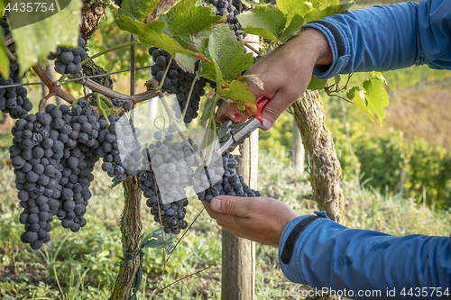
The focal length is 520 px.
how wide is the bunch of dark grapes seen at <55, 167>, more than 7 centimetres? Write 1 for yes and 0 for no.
1
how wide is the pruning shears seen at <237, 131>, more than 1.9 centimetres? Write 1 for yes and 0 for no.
1
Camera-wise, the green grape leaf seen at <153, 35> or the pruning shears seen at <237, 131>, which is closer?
The green grape leaf
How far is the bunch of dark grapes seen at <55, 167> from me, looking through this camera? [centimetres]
64.9 centimetres
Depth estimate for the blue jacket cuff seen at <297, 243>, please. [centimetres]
67.9 centimetres
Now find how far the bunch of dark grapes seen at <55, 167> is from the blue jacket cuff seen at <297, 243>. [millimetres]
326 millimetres
